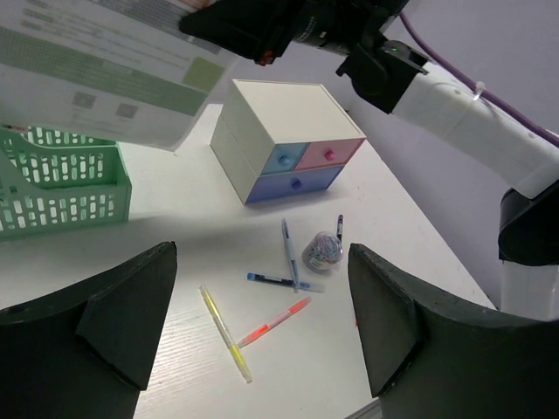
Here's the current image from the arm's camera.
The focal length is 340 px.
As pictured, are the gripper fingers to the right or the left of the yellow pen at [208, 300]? right
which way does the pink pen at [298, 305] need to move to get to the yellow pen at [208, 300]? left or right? left
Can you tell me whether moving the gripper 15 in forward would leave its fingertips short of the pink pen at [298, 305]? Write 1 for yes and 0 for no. 0
